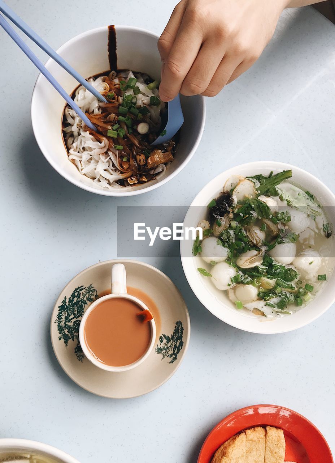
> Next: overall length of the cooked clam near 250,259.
1.1 inches.
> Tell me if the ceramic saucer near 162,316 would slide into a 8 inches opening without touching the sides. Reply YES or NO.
YES.
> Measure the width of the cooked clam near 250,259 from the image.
0.6 inches.
